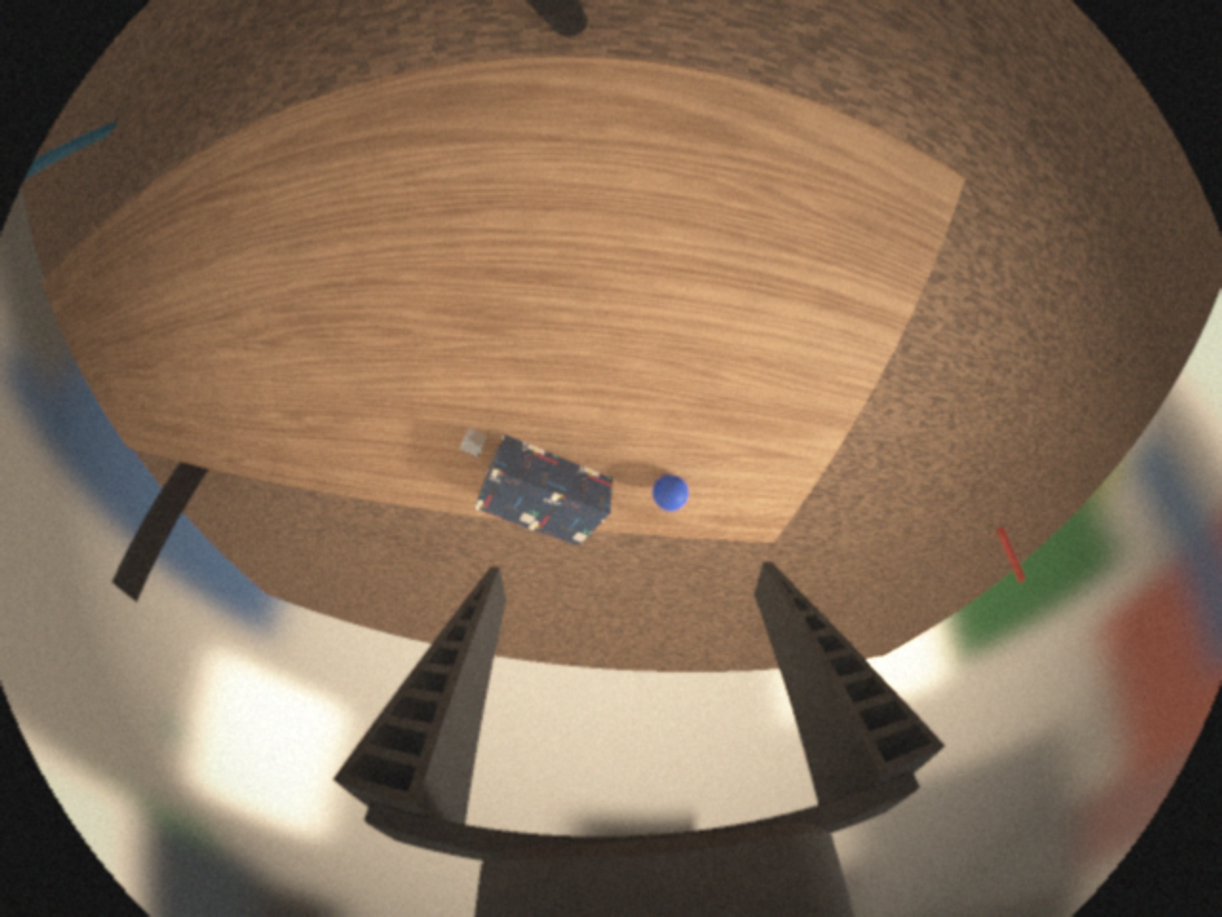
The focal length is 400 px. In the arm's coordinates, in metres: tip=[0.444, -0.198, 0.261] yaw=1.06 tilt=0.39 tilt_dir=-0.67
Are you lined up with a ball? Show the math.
Ball: at (671, 491)
Spot straight below the gripper: (636, 299)
Offset right in the picture ≈ 0.047 m
Offset up in the picture ≈ -0.193 m
Picture right, in the arm's axes = (cos(yaw), sin(yaw)) = (cos(1.06), sin(1.06)) = (0.489, 0.872)
Picture up, in the arm's axes = (-sin(yaw), cos(yaw)) = (-0.872, 0.489)
Move = offset right * picture right + offset up * picture up = 0.047 * (0.489, 0.872) + (-0.193) * (-0.872, 0.489) = (0.191, -0.053) m
Goal = tip + move = (0.444, -0.198) + (0.191, -0.053) = (0.635, -0.251) m
Length of the move = sqrt(0.191^2 + (-0.053)^2) = 0.198 m
Lined up (within 0.02 m)? 0.198 >= 0.02, so no
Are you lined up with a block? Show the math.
Block: at (474, 442)
Spot straight below the gripper: (636, 299)
Offset right in the picture ≈ -0.156 m
Offset up in the picture ≈ -0.147 m
Picture right, in the arm's axes = (cos(yaw), sin(yaw)) = (cos(1.06), sin(1.06)) = (0.489, 0.872)
Picture up, in the arm's axes = (-sin(yaw), cos(yaw)) = (-0.872, 0.489)
Move = offset right * picture right + offset up * picture up = -0.156 * (0.489, 0.872) + (-0.147) * (-0.872, 0.489) = (0.052, -0.208) m
Goal = tip + move = (0.444, -0.198) + (0.052, -0.208) = (0.496, -0.406) m
Length of the move = sqrt(0.052^2 + (-0.208)^2) = 0.214 m
Lined up (within 0.02 m)? 0.214 >= 0.02, so no
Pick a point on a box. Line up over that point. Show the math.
Box: at (545, 491)
Spot straight below the gripper: (636, 299)
Offset right in the picture ≈ -0.080 m
Offset up in the picture ≈ -0.179 m
Picture right, in the arm's axes = (cos(yaw), sin(yaw)) = (cos(1.06), sin(1.06)) = (0.489, 0.872)
Picture up, in the arm's axes = (-sin(yaw), cos(yaw)) = (-0.872, 0.489)
Move = offset right * picture right + offset up * picture up = -0.080 * (0.489, 0.872) + (-0.179) * (-0.872, 0.489) = (0.117, -0.157) m
Goal = tip + move = (0.444, -0.198) + (0.117, -0.157) = (0.561, -0.355) m
Length of the move = sqrt(0.117^2 + (-0.157)^2) = 0.196 m
Lined up already (within 0.02 m)? 0.196 >= 0.02, so no
